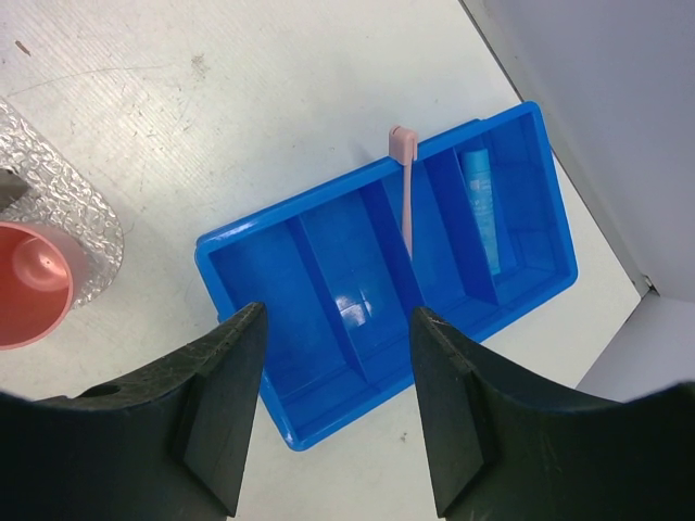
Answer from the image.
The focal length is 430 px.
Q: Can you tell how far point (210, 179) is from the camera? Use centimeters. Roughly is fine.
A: about 39 cm
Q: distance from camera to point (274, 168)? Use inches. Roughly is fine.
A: about 16 in
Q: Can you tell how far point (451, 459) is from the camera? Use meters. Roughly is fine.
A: about 0.09 m
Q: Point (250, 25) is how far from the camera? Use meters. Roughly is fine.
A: about 0.38 m
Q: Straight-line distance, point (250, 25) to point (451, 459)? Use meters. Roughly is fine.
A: about 0.40 m
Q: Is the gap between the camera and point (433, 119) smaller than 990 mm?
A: yes
